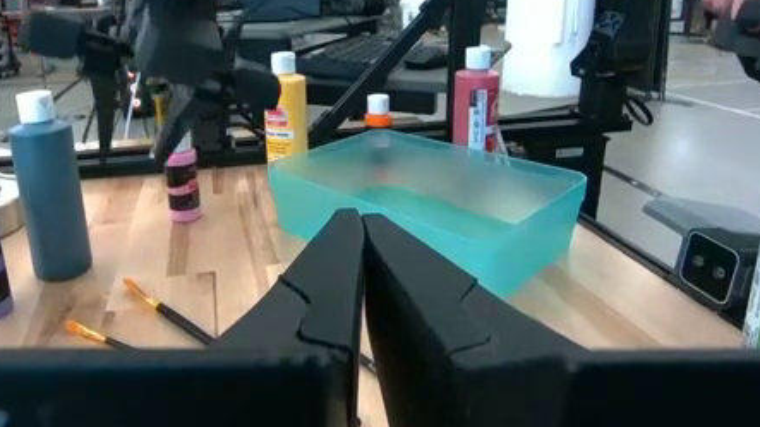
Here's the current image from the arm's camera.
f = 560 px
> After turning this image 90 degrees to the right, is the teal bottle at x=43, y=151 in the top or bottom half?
top
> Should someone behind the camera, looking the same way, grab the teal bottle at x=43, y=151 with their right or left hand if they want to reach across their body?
right
